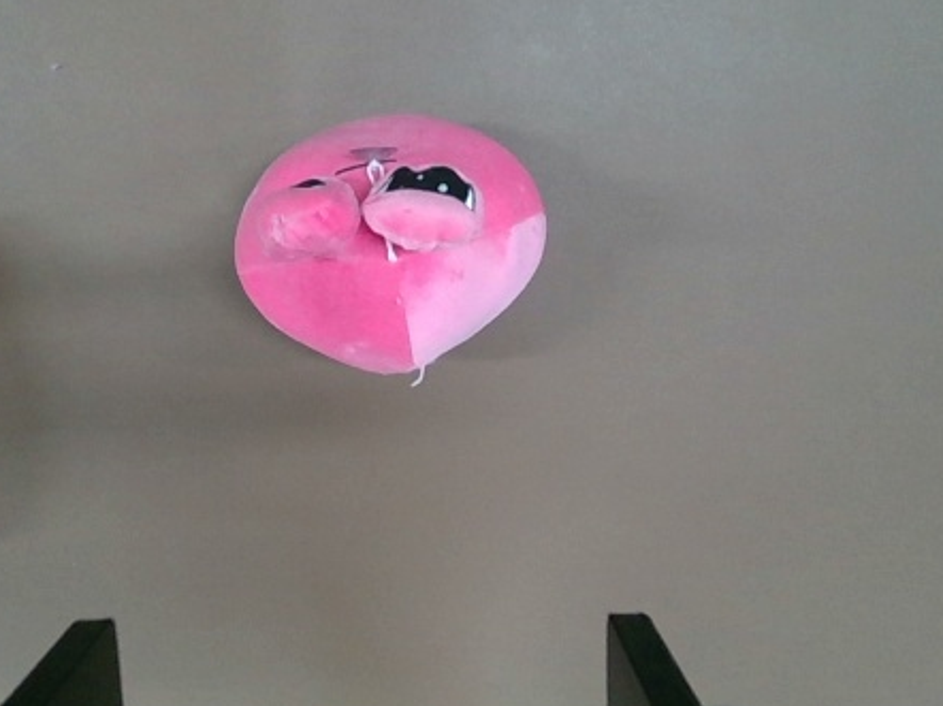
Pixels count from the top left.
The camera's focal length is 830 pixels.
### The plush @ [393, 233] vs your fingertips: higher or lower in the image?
higher

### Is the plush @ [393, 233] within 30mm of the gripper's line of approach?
no

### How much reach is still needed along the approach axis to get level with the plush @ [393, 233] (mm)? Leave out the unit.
241

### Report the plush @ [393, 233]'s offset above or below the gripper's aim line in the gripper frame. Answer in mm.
up: 77

